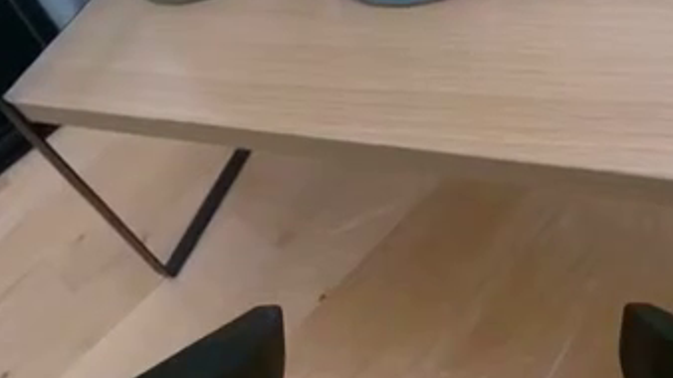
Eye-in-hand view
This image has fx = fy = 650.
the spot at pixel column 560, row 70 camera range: 20.0 cm
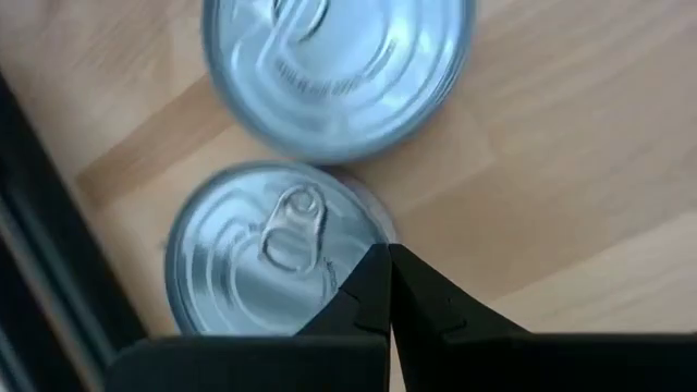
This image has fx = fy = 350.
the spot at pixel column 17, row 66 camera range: 17.6 cm
